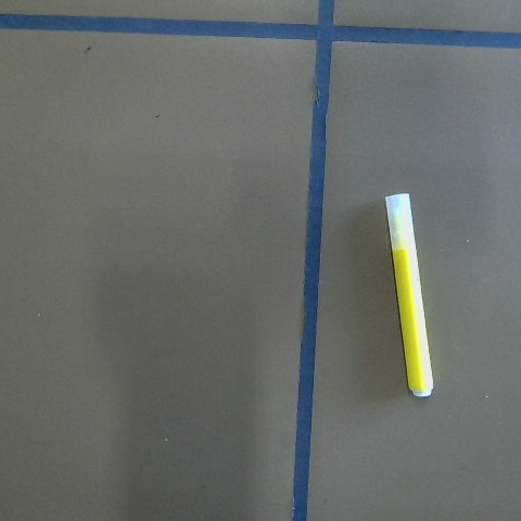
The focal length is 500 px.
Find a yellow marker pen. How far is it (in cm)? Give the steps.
Pixel: (414, 326)
Edges: (396, 194), (422, 395)
Size in the image = √((422 − 396)² + (395 − 194)²) = 203 px
Actual size ≈ 13.4 cm
Depth = focal length × actual size ÷ size in the image = 500 × 13.4 ÷ 203 = 33.0 cm
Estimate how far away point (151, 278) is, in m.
0.342
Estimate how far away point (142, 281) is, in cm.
34.2
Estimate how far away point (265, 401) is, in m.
0.341
